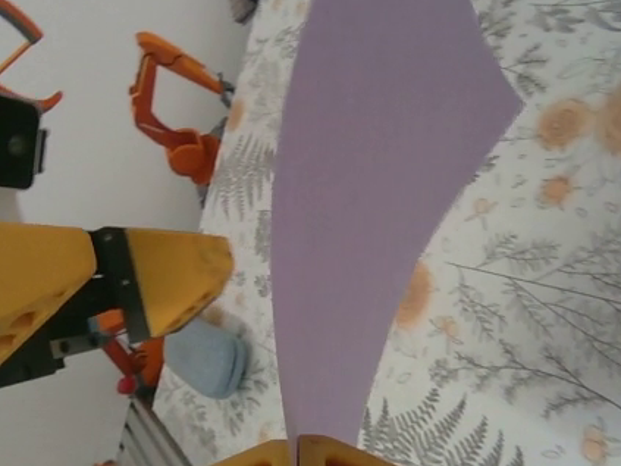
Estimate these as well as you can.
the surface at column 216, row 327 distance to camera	57.9cm
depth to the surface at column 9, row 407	68.4cm
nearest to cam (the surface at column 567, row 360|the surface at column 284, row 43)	the surface at column 567, row 360
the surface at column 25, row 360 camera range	23.8cm
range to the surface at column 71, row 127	67.4cm
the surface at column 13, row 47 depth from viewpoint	63.0cm
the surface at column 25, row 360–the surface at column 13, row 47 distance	51.1cm
